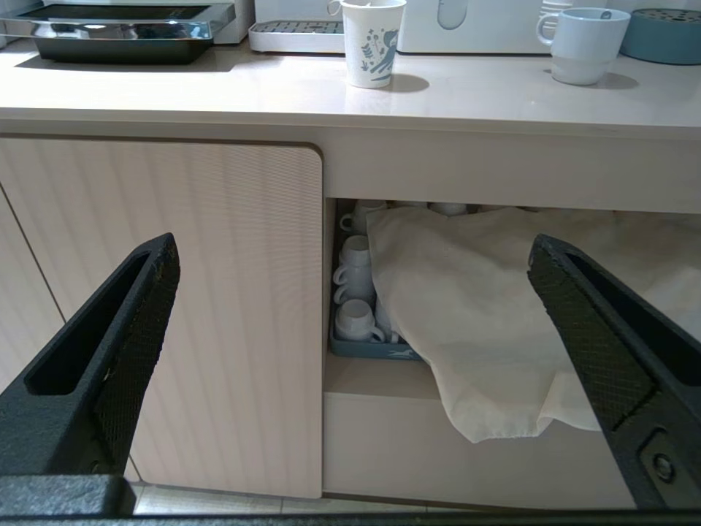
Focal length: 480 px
I need to know: is the surface at (139, 199) nearer the camera than the surface at (671, 62) is? Return a boolean.
true

Is the cupboard door at (238, 302) less than 30cm from the camera? Return a boolean.
false

